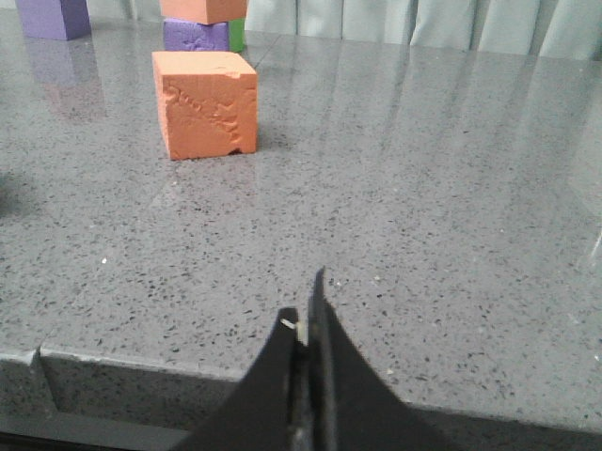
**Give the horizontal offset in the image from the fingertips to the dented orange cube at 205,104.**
left by 2.6 inches

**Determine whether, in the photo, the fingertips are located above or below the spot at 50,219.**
below

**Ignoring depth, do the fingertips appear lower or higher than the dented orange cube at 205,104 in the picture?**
lower

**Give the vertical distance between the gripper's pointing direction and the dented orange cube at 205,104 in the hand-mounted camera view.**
up by 1.2 inches

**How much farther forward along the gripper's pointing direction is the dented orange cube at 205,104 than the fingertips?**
approximately 8.7 inches

